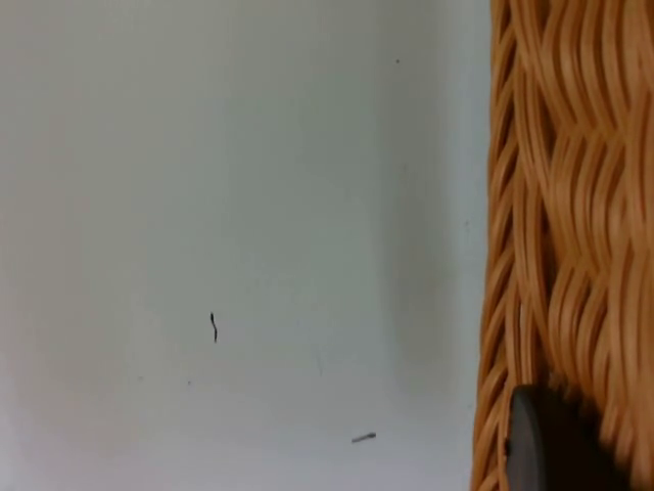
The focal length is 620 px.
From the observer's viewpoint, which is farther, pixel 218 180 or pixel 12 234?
pixel 218 180

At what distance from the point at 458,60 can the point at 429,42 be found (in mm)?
20

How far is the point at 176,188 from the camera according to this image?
0.936 ft

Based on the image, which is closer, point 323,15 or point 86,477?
point 86,477

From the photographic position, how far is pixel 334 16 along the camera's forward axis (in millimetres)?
314

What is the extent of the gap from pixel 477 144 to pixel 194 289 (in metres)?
0.18

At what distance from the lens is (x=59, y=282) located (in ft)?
0.88

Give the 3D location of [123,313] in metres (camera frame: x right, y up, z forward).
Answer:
(-0.092, -0.025, 0.279)

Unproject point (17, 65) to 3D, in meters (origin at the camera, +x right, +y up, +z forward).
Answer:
(-0.127, 0.078, 0.258)

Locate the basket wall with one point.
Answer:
[556,205]

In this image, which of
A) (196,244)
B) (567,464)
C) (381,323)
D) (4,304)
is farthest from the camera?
(381,323)

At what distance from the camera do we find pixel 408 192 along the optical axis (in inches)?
13.21

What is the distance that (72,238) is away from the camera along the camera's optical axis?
0.27 meters

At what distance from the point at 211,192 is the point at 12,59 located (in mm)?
96

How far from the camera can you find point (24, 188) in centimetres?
26.1

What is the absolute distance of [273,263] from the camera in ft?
1.00

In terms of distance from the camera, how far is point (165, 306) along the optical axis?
0.937 ft

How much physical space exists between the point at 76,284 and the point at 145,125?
0.08 meters
